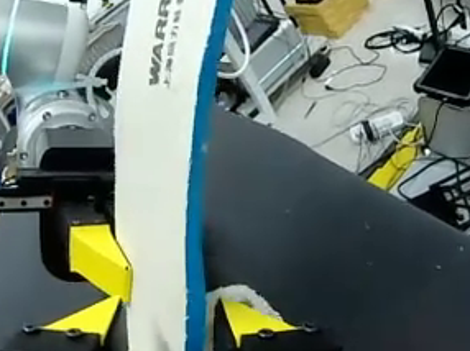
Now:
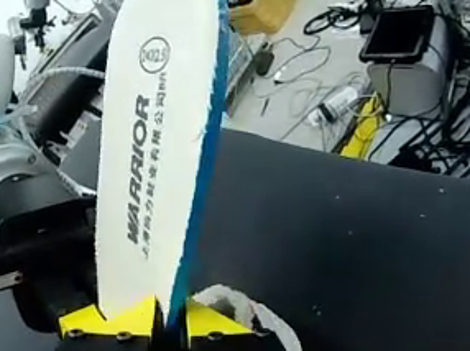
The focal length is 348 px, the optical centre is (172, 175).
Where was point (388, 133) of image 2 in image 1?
[423, 167]
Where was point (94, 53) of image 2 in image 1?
hidden
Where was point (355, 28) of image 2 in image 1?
[415, 55]
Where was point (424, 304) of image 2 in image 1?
[414, 349]
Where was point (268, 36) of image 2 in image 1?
[329, 41]
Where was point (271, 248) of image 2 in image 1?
[291, 258]
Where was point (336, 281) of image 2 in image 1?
[342, 305]
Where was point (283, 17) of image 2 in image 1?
[347, 25]
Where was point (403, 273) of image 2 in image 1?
[404, 314]
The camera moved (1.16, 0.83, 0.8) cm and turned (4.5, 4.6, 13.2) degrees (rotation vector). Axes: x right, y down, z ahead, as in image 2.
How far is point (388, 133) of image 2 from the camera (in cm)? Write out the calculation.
In image 1: (423, 167)
Lens distortion: too large to triangulate
Depth ~ 94.9 cm
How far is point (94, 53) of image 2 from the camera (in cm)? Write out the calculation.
In image 1: hidden, so can't triangulate
Depth ~ 127.5 cm
